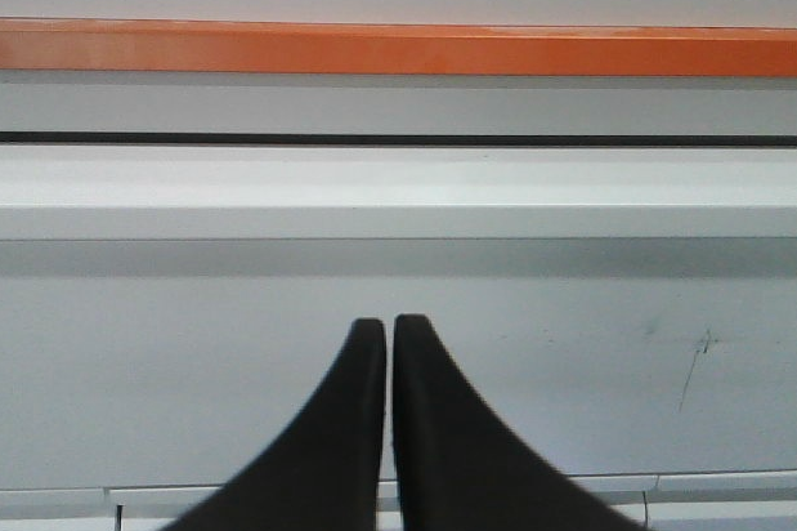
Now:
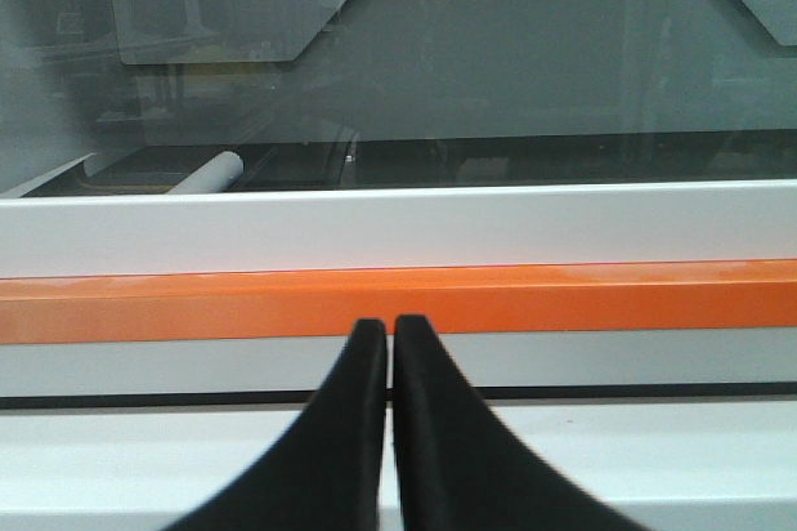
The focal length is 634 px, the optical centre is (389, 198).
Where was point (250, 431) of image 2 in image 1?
[221, 158]
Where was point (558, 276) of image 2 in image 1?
[484, 31]
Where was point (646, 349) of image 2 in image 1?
[552, 102]
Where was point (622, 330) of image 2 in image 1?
[532, 78]
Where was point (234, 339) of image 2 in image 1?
[206, 80]
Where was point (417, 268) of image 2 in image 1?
[366, 24]
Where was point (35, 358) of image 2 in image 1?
[28, 92]
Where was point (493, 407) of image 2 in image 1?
[425, 149]
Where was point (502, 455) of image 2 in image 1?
on the gripper
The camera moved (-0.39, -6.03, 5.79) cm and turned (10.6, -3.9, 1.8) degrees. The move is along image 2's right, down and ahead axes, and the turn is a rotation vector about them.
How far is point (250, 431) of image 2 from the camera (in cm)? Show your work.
Same point in image 1: (221, 158)
Lens distortion: small
Corrected for the turn = (221, 158) rotated by (-10.6, 3.9, -1.8) degrees = (266, 280)
Disparity in y = 280 − 431 = -151 px
Pixels from centre = 280 − 198 = 82 px
Depth = (focal length × move down − pixels from centre × move ahead) / disparity = (634 × (-6.03) − 82 × 5.79) / (-151) = (-3823.02 − 474.78) / (-151) = -4297.8 / (-151) = 28.5 cm
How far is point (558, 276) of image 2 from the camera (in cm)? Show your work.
Same point in image 1: (484, 31)
Lens distortion: small
Corrected for the turn = (484, 31) rotated by (-10.6, 3.9, -1.8) degrees = (522, 147)
Disparity in y = 147 − 276 = -129 px
Pixels from centre = 147 − 198 = -51 px
Depth = (focal length × move down − pixels from centre × move ahead) / disparity = (634 × (-6.03) − (-51) × 5.79) / (-129) = (-3823.02 − (-295.29)) / (-129) = -3527.73 / (-129) = 27.3 cm
